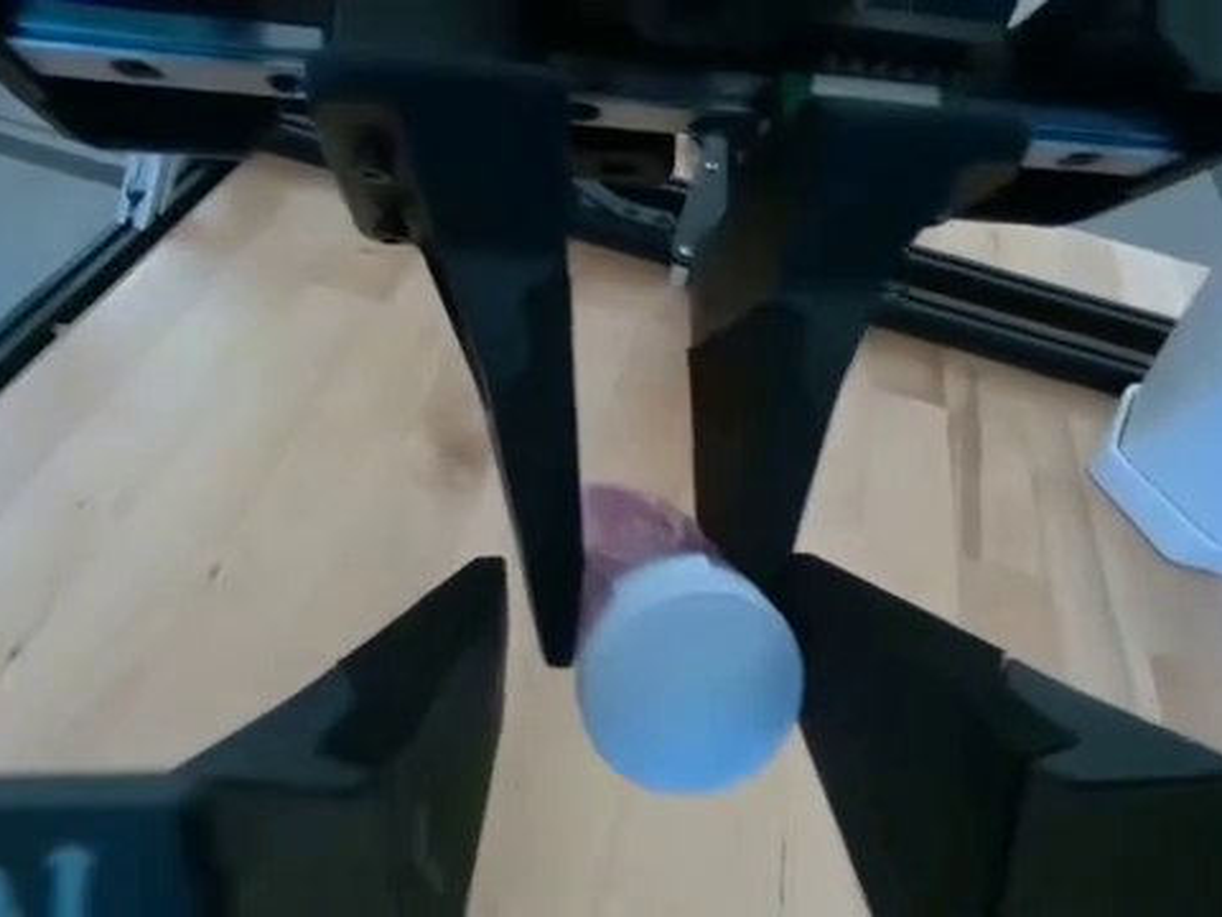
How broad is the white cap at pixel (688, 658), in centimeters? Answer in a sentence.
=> The real width of the white cap at pixel (688, 658) is roughly 2.6cm.
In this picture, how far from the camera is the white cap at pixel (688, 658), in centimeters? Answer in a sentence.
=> Looking through the camera, the white cap at pixel (688, 658) is about 9.4cm away.
